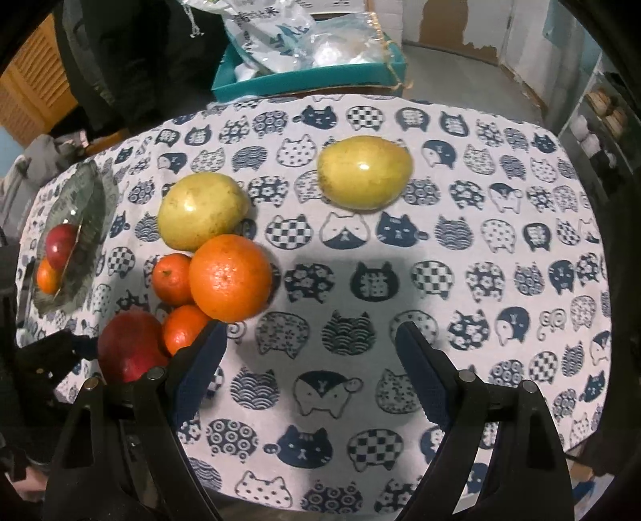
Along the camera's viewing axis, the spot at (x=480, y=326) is 6.5 inches out.
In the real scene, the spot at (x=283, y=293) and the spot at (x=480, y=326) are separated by 6.7 inches, point to point.
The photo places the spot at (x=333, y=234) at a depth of 8.3 inches.
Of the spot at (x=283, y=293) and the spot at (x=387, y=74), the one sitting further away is the spot at (x=387, y=74).
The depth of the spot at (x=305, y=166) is 9.1 inches.
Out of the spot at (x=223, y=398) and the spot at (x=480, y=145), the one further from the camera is the spot at (x=480, y=145).
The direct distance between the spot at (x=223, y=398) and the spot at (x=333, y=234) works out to 6.5 inches.
